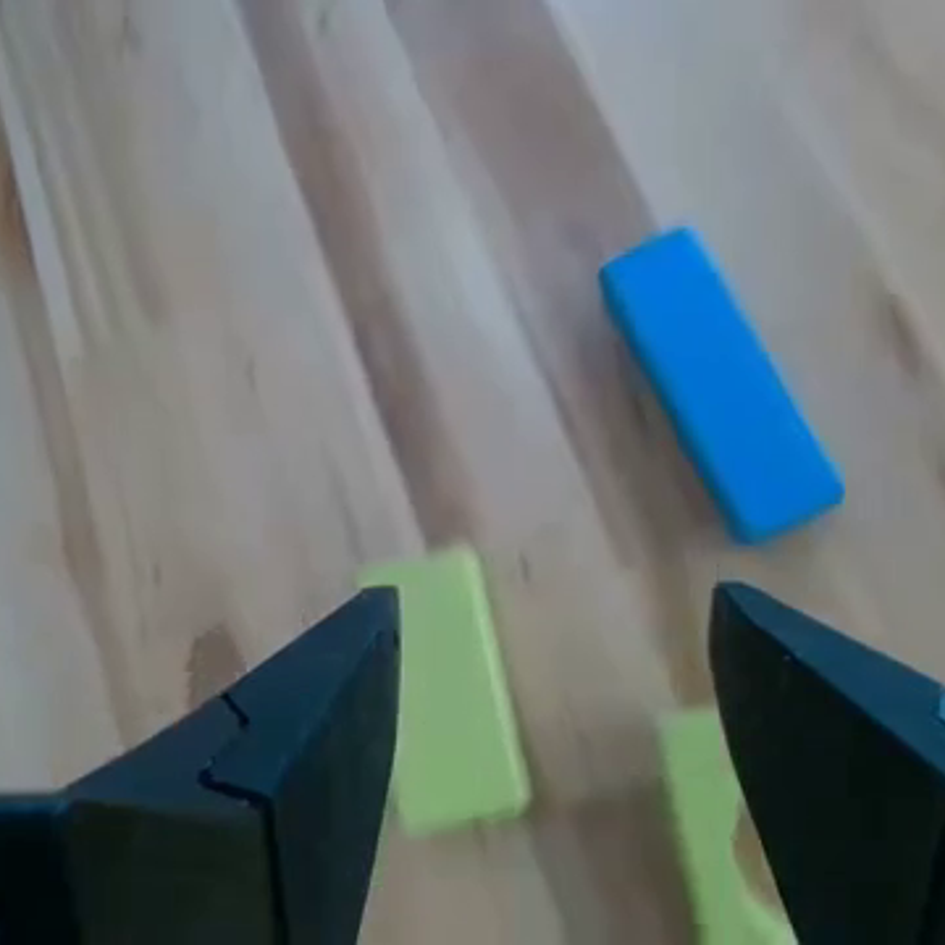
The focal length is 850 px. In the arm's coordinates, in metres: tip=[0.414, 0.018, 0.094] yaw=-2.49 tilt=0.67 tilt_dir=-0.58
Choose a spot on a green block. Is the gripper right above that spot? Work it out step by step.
Green block: at (447, 689)
Going straight down, the gripper lands at: (626, 660)
Error right in the picture ≈ -0.040 m
Error up in the picture ≈ -0.007 m
Picture right, in the arm's axes = (cos(yaw), sin(yaw)) = (cos(-2.49), sin(-2.49)) = (-0.795, -0.606)
Picture up, in the arm's axes = (-sin(yaw), cos(yaw)) = (0.606, -0.795)
Move = error right × picture right + error up × picture up = -0.040 × (-0.795, -0.606) + (-0.007) × (0.606, -0.795) = (0.028, 0.030) m
Goal = tip + move = (0.414, 0.018) + (0.028, 0.030) = (0.442, 0.048) m
Distance to move = √(0.028² + 0.030²) = 0.041 m
Lined up (within 0.02 m)? 0.041 ≥ 0.02, so no
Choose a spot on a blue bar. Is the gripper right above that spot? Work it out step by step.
Blue bar: at (723, 384)
Going straight down, the gripper lands at: (626, 660)
Error right in the picture ≈ 0.025 m
Error up in the picture ≈ 0.060 m
Picture right, in the arm's axes = (cos(yaw), sin(yaw)) = (cos(-2.49), sin(-2.49)) = (-0.795, -0.606)
Picture up, in the arm's axes = (-sin(yaw), cos(yaw)) = (0.606, -0.795)
Move = error right × picture right + error up × picture up = 0.025 × (-0.795, -0.606) + 0.060 × (0.606, -0.795) = (0.016, -0.063) m
Goal = tip + move = (0.414, 0.018) + (0.016, -0.063) = (0.430, -0.045) m
Distance to move = √(0.016² + (-0.063)²) = 0.065 m
Lined up (within 0.02 m)? 0.065 ≥ 0.02, so no
